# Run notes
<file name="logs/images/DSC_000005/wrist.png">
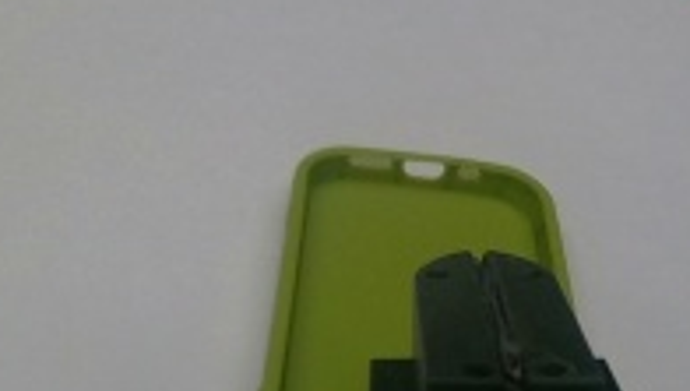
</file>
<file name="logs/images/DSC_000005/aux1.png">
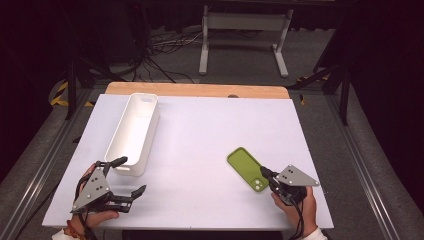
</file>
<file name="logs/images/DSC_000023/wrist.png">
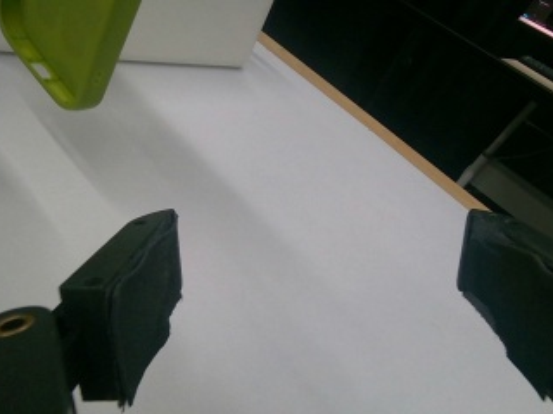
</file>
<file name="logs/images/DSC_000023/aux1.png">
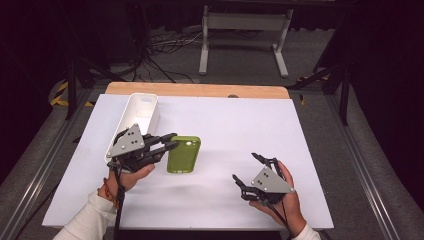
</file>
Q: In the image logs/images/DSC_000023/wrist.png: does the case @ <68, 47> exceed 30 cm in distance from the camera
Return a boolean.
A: False
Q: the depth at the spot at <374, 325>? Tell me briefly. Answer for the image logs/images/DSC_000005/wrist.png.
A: The spot at <374, 325> sits about 19.3 cm away.
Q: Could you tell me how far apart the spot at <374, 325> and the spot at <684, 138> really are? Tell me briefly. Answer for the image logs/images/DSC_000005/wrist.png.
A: My estimate is 15.6 cm.
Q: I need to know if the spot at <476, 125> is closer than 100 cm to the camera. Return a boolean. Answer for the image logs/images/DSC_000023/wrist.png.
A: False
